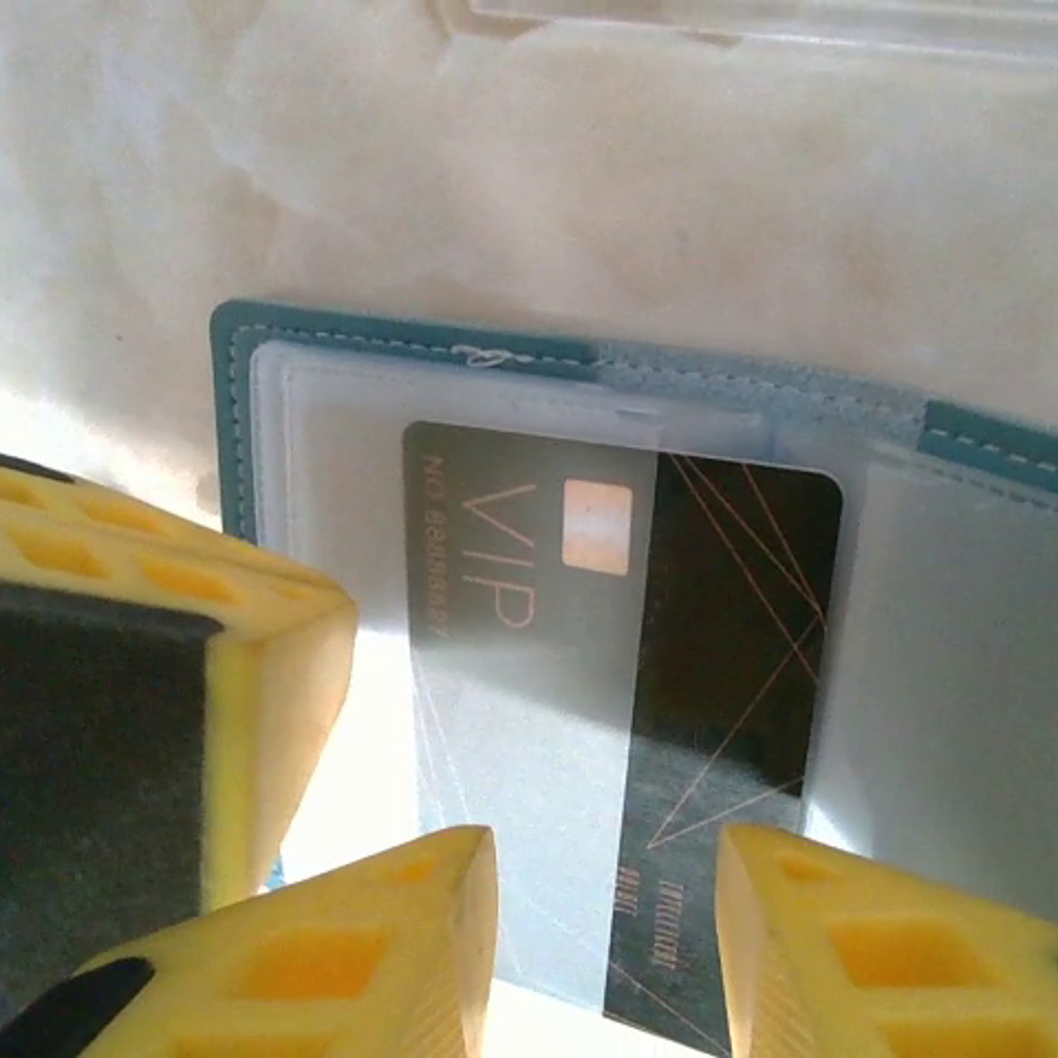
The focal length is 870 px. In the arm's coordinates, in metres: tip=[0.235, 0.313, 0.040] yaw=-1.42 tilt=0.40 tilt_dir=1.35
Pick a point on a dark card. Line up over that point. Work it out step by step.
Dark card: pixel (735, 598)
Spot straight below the gripper: (663, 769)
Gap right in the image ≈ 0.008 m
Gap up in the image ≈ 0.023 m
Image right, in the arm's axes = (cos(yaw), sin(yaw)) = (cos(-1.42), sin(-1.42)) = (0.150, -0.989)
Image up, in the arm's axes = (-sin(yaw), cos(yaw)) = (0.989, 0.150)
Move = gap right · image right + gap up · image up = 0.008 · (0.150, -0.989) + 0.023 · (0.989, 0.150) = (0.024, -0.004) m
New position = tip + move = (0.235, 0.313) + (0.024, -0.004) = (0.259, 0.309) m
Distance to move = √(0.024² + (-0.004)²) = 0.024 m
Lined up to begin with (within 0.02 m)? 0.024 ≥ 0.02, so no
